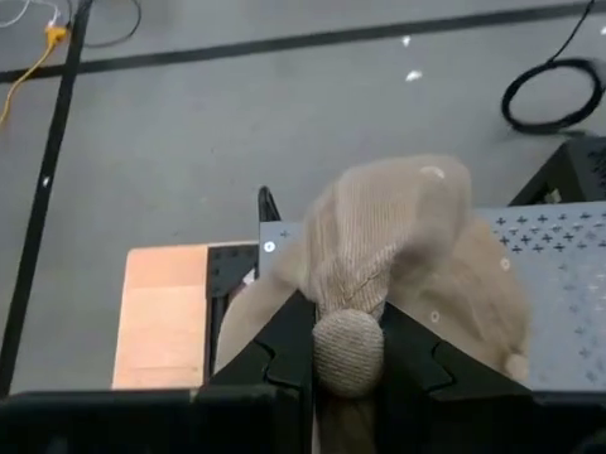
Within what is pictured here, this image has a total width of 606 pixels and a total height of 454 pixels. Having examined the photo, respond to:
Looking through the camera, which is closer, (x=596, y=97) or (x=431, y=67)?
(x=596, y=97)

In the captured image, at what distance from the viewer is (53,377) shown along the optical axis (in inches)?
51.19

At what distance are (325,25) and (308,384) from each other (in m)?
1.85

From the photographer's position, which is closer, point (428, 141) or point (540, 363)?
point (540, 363)

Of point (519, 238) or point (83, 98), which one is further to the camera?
point (83, 98)

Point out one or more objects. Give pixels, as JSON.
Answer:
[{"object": "hat", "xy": [399, 252]}]

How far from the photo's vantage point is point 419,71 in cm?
156.2

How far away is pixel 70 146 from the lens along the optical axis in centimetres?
162.9

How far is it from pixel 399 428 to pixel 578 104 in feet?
5.47

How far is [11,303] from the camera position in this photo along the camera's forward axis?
4.611ft

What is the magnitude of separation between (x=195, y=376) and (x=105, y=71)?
5.648 feet

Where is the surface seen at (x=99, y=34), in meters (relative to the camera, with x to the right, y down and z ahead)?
(-0.930, -0.878, 1.836)

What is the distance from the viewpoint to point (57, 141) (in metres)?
1.64

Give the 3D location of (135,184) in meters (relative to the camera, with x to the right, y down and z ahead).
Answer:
(-0.633, -0.160, 1.529)

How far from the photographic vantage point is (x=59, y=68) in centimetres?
177.8

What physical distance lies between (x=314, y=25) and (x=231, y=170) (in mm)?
735

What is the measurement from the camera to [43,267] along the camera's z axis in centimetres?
144.7

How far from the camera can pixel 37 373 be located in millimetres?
1310
